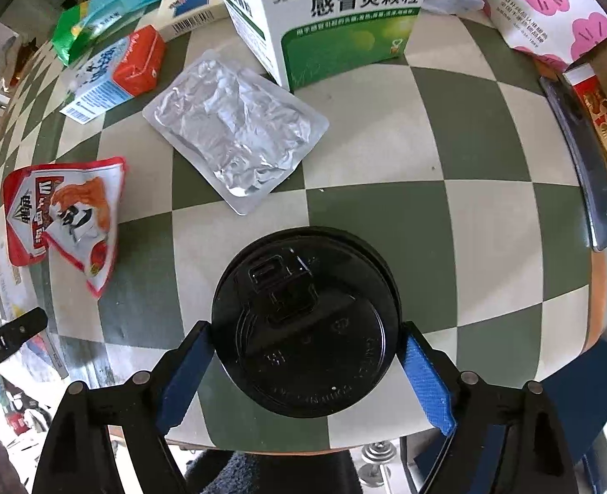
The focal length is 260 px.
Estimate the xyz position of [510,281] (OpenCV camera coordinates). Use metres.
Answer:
(0.121, 0.019, 0.113)

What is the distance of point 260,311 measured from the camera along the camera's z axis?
97 mm

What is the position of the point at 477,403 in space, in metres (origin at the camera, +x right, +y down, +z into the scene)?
(0.051, 0.045, 0.052)

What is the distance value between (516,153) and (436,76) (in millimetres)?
71

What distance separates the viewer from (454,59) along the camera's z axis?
4.76 inches

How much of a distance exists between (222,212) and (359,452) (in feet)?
3.609

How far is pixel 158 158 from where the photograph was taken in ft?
0.426

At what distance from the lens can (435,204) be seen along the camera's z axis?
11.9cm

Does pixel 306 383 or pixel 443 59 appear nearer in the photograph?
pixel 306 383

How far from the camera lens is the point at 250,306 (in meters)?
0.098

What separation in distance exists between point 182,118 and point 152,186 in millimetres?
43

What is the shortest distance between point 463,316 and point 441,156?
0.283ft

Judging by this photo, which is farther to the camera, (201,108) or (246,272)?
(201,108)

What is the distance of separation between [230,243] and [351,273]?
0.206ft

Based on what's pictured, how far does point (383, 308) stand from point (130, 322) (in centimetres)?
14.2

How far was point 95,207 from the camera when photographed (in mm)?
110

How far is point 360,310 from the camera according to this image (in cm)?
9.4

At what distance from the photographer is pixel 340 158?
0.123 m

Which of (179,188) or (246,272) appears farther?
(179,188)

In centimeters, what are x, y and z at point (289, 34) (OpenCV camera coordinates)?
(-0.6, -8.9, 8.1)

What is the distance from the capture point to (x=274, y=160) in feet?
0.394
